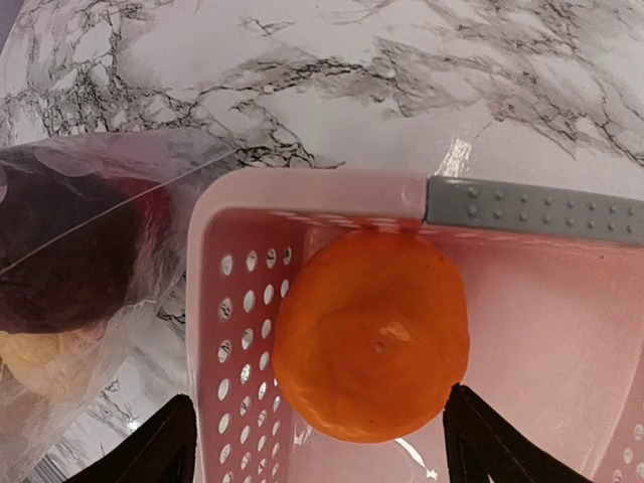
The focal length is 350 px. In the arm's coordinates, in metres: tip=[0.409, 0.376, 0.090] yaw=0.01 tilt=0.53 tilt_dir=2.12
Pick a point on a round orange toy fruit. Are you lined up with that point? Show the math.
Round orange toy fruit: at (370, 347)
Spot straight below the gripper: (331, 392)
Gap right in the image: about 0.013 m
Gap up in the image: about 0.016 m
Image right, in the arm's axes = (cos(yaw), sin(yaw)) = (cos(0.01), sin(0.01)) = (1.000, 0.010)
Image up, in the arm's axes = (-sin(yaw), cos(yaw)) = (-0.010, 1.000)
Move = gap right * image right + gap up * image up = 0.013 * (1.000, 0.010) + 0.016 * (-0.010, 1.000) = (0.013, 0.016) m
Goal = tip + move = (0.409, 0.376) + (0.013, 0.016) = (0.422, 0.392) m
Distance to move = sqrt(0.013^2 + 0.016^2) = 0.021 m
Lined up (within 0.02 m)? 0.021 >= 0.02, so no
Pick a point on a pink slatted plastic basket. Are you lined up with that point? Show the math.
Pink slatted plastic basket: at (302, 191)
Spot straight below the gripper: (331, 392)
Gap right in the image: about 0.000 m
Gap up in the image: about 0.063 m
Image right, in the arm's axes = (cos(yaw), sin(yaw)) = (cos(0.01), sin(0.01)) = (1.000, 0.010)
Image up, in the arm's axes = (-sin(yaw), cos(yaw)) = (-0.010, 1.000)
Move = gap right * image right + gap up * image up = 0.000 * (1.000, 0.010) + 0.063 * (-0.010, 1.000) = (-0.001, 0.063) m
Goal = tip + move = (0.409, 0.376) + (-0.001, 0.063) = (0.408, 0.439) m
Distance to move = sqrt((-0.001)^2 + 0.063^2) = 0.063 m
Lined up (within 0.02 m)? 0.063 >= 0.02, so no
